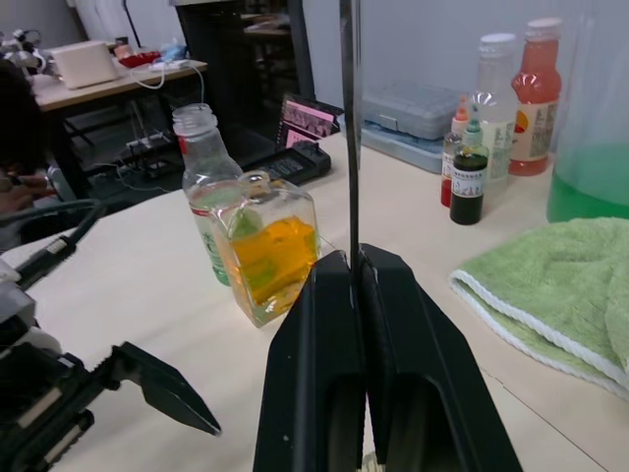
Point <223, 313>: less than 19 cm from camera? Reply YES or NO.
NO.
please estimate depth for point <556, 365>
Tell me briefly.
Roughly 31.1 cm.
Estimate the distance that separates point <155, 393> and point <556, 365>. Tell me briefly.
The distance is about 30.4 cm.
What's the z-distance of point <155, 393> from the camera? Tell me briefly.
Maybe 21.0 cm.
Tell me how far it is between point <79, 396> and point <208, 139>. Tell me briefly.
~24.0 cm
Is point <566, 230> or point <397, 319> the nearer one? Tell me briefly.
Point <397, 319> is closest.
